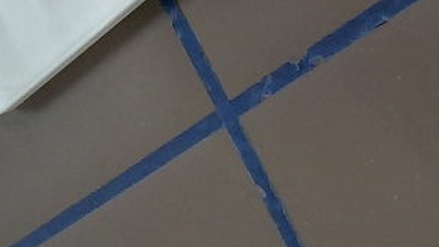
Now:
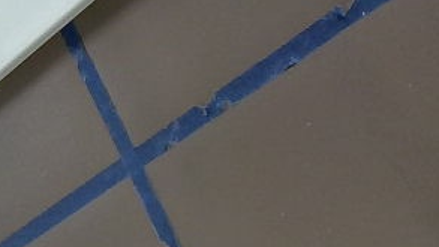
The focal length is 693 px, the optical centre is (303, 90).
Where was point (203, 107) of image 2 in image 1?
[295, 62]
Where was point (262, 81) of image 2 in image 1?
[354, 38]
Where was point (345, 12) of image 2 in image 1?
out of view
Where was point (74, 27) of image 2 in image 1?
out of view
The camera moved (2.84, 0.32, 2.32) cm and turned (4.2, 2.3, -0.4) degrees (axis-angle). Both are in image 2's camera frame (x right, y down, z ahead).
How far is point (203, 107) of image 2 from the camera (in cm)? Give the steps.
Same point in image 1: (295, 62)
Lens distortion: small
Corrected for the turn = (295, 62) rotated by (-4.2, -2.3, 0.4) degrees = (267, 113)
Shift in x = 267 - 203 = 64 px
Pixels from centre = 267 - 303 = -36 px
Depth = (focal length * move right - pixels from centre * move ahead) / shift = (693 * 2.84 - (-36) * 2.32) / 64 = (1968.12 - (-83.52)) / 64 = 2051.64 / 64 = 32.1 cm
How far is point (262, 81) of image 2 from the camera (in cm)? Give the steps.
Same point in image 1: (354, 38)
Lens distortion: small
Corrected for the turn = (354, 38) rotated by (-4.2, -2.3, 0.4) degrees = (326, 89)
Shift in x = 326 - 262 = 64 px
Pixels from centre = 326 - 303 = 23 px
Depth = (focal length * move right - pixels from centre * move ahead) / shift = (693 * 2.84 - 23 * 2.32) / 64 = (1968.12 - 53.36) / 64 = 1914.76 / 64 = 29.9 cm
